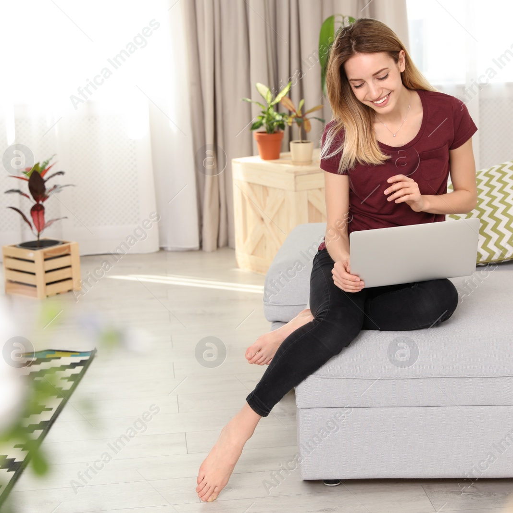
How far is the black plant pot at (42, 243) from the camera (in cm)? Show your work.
Endpoints: (19, 247), (62, 241)
Real span ≈ 19.0 cm
Apparent span = sqrt((62 - 19)^2 + (247 - 241)^2) = 43 px
Focal length ≈ 740 px
Depth = focal length * real span / apparent span = 740 * 19.0 / 43 = 327.0 cm
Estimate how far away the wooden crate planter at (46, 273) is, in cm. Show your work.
Endpoints: (3, 269), (80, 269)
Real span ≈ 32.8 cm
Apparent span = 80 - 3 = 77 px
Depth = focal length * real span / apparent span = 740 * 32.8 / 77 = 315.2 cm
